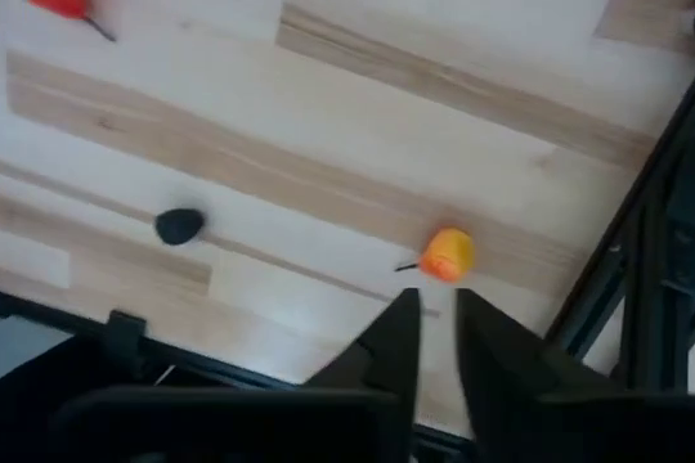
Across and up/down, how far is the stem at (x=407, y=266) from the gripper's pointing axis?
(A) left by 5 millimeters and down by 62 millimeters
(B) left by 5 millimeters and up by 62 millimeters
A
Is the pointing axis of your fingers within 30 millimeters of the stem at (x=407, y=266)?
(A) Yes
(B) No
B
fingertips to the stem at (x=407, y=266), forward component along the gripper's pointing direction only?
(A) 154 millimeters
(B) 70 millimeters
A
